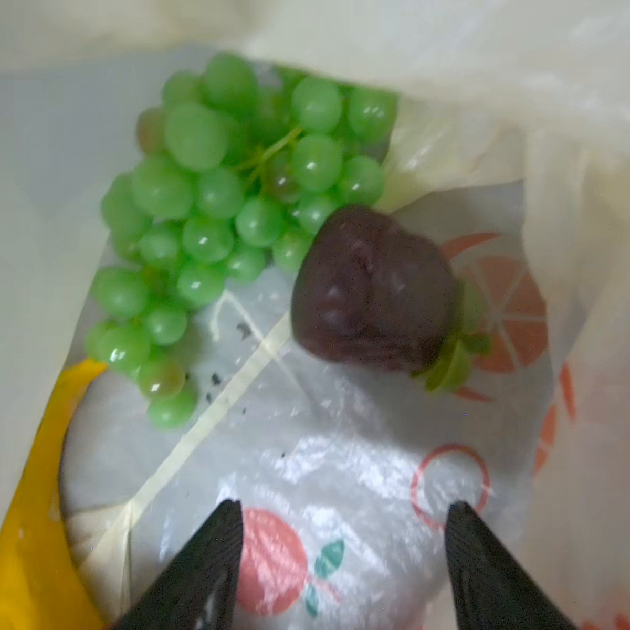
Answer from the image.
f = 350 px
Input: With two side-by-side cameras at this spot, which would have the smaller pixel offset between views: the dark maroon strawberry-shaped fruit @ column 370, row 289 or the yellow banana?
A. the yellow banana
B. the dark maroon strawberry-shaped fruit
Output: A
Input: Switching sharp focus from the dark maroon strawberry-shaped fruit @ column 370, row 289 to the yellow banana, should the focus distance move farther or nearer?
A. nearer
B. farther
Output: B
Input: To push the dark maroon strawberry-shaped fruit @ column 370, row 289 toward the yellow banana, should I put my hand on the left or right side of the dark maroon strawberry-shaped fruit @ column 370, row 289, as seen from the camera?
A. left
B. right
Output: B
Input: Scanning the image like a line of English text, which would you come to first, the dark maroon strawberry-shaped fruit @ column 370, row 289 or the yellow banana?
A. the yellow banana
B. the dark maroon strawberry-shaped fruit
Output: A
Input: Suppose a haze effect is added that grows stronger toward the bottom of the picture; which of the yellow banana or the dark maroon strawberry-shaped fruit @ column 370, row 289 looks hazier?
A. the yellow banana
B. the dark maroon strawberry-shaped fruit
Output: A
